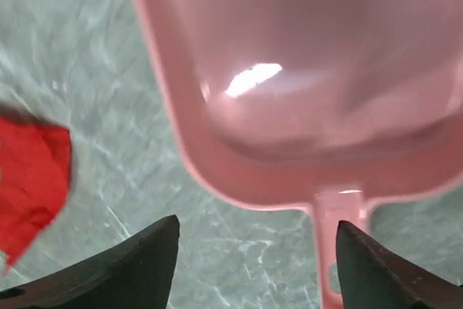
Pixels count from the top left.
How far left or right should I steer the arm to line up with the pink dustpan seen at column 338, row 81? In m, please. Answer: right by 0.036
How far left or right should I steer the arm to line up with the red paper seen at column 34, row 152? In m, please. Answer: left by 0.119
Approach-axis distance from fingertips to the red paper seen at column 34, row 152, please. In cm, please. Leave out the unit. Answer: 5.3
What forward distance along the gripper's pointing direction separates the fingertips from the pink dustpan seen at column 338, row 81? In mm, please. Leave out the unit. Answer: 65
